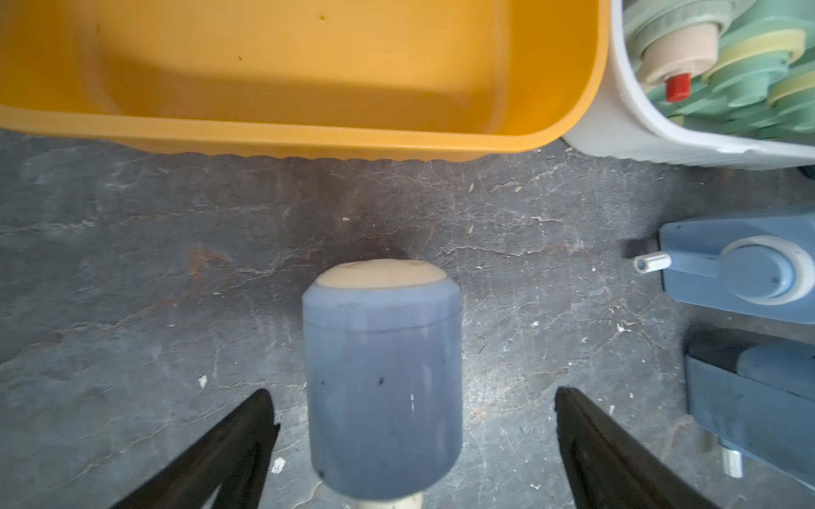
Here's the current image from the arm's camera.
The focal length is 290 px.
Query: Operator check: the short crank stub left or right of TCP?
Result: right
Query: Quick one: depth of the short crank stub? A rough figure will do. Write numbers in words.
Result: nineteen centimetres
